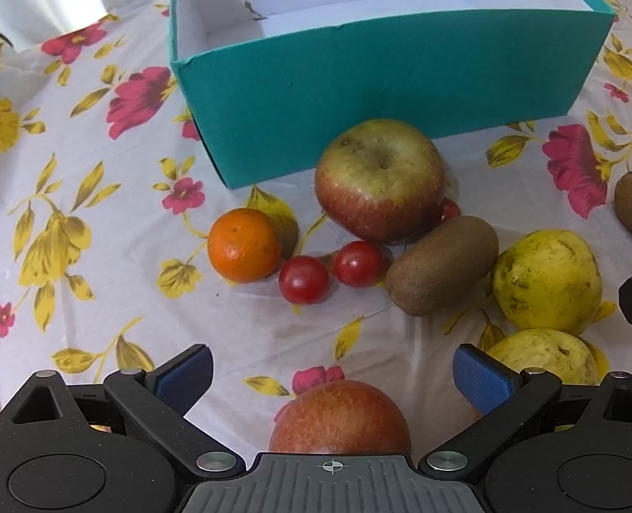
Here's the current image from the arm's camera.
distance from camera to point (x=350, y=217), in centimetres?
19.3 cm
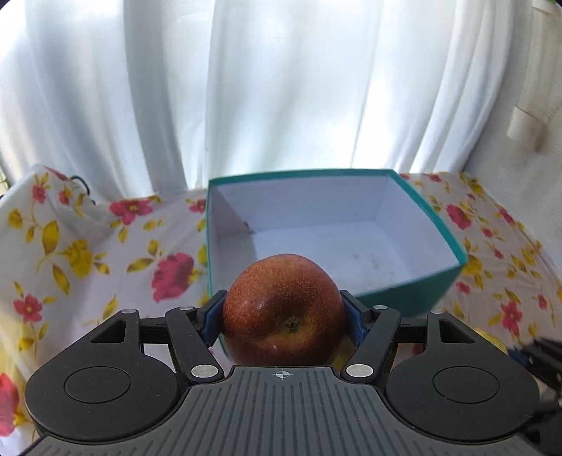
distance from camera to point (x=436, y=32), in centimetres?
33.5 cm
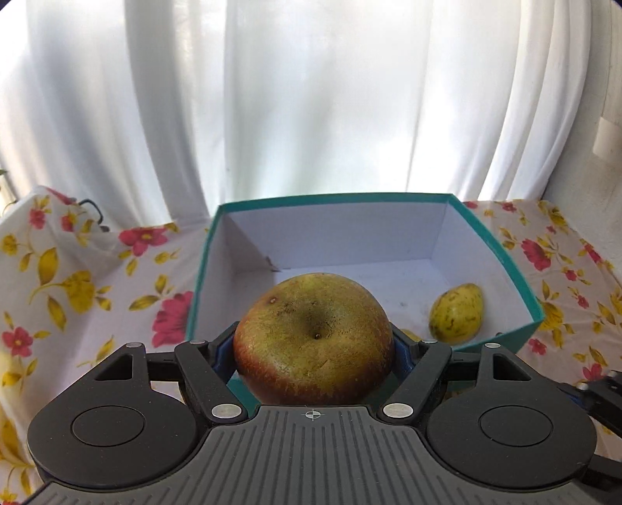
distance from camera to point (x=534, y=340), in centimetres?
27.9 cm
